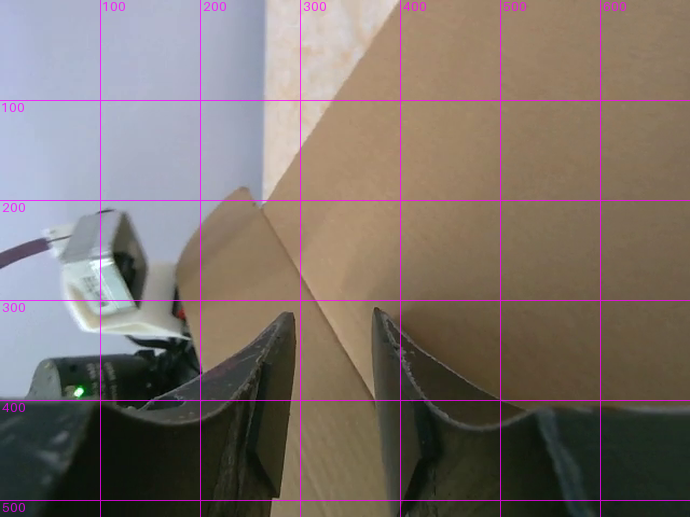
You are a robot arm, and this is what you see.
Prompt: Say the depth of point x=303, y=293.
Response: The camera is 7.4 inches from point x=303, y=293.

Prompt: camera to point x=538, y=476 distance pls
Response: It's roughly 1.4 inches from the lens.

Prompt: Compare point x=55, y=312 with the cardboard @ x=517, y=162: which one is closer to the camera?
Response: That would be the cardboard @ x=517, y=162.

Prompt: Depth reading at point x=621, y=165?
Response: It's about 4.1 inches away.

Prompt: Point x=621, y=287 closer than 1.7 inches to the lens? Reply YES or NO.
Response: NO

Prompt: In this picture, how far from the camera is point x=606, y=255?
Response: It's roughly 4.0 inches from the lens.

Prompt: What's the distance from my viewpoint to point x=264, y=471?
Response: Point x=264, y=471 sits about 3.3 inches away.

